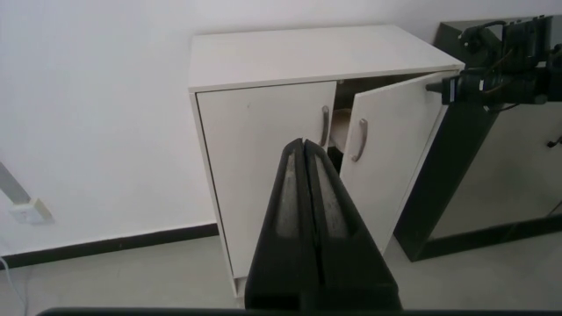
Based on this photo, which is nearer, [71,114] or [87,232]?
[71,114]

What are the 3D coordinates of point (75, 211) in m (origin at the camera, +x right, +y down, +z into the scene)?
(-0.646, 0.161, 0.907)

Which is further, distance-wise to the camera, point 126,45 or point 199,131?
point 126,45

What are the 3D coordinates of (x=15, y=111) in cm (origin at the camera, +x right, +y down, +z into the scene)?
(-62.8, -11.7, 68.1)

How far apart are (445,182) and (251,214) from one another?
1.848 ft

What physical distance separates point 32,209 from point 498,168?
1.320 meters

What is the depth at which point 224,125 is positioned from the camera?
479mm

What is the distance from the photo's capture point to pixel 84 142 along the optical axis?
30.04 inches

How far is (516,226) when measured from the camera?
105.2 centimetres

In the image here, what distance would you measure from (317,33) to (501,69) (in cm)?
37.3

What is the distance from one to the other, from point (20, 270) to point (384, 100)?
127.2 centimetres

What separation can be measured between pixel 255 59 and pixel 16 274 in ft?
3.695

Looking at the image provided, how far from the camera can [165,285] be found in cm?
96.7

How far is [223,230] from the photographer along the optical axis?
65.4 centimetres

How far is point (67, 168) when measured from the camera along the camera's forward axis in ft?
2.633

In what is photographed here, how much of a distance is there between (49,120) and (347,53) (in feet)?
2.378

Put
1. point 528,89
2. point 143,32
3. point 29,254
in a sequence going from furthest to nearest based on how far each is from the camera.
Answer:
point 29,254 → point 143,32 → point 528,89

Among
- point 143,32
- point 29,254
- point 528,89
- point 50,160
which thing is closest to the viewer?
point 528,89

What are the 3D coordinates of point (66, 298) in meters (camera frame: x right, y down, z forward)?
(-0.696, 0.446, 0.934)

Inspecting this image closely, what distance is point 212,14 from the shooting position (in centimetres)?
63.5

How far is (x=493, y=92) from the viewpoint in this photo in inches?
16.00

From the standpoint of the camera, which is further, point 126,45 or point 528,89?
point 126,45

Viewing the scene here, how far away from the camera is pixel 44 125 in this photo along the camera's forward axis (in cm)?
71.5
